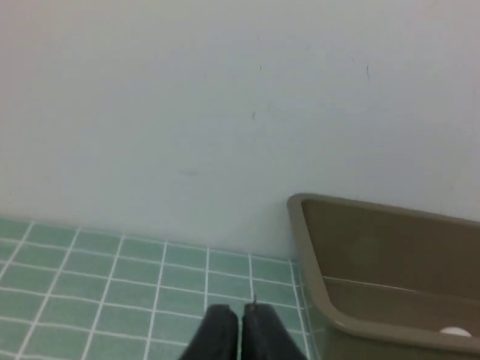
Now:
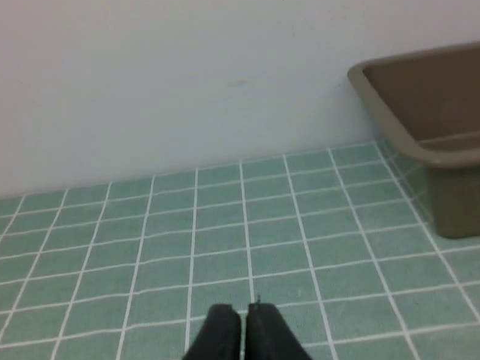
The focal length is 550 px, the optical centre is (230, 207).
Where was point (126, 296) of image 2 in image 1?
[13, 356]
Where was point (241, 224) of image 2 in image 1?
[149, 310]
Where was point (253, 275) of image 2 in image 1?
out of view
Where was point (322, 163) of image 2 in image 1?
[240, 270]
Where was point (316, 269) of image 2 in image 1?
out of view
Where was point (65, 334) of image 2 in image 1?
out of view
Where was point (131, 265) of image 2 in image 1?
[28, 323]
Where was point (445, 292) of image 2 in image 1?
out of view
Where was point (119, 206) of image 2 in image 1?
[34, 252]
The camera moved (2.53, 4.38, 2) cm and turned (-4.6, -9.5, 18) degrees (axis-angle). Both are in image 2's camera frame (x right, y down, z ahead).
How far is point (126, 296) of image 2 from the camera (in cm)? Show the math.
In image 1: (13, 356)
Lens distortion: small
Corrected for the turn = (13, 356) rotated by (4.6, 9.5, -18) degrees = (160, 347)
Parallax in y = 347 − 296 = 51 px
Pixels from centre = 347 − 207 = 140 px
Depth = (focal length × move down − pixels from centre × move ahead) ÷ parallax = (550 × 4.38 − 140 × 2) ÷ 51 = (2409 − 280) ÷ 51 = 2129 ÷ 51 = 41.7 cm
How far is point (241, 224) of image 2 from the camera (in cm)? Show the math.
In image 1: (149, 310)
Lens distortion: small
Corrected for the turn = (149, 310) rotated by (4.6, 9.5, -18) degrees = (268, 270)
Parallax in y = 270 − 224 = 46 px
Pixels from centre = 270 − 207 = 63 px
Depth = (focal length × move down − pixels from centre × move ahead) ÷ parallax = (550 × 4.38 − 63 × 2) ÷ 46 = (2409 − 126) ÷ 46 = 2283 ÷ 46 = 49.6 cm
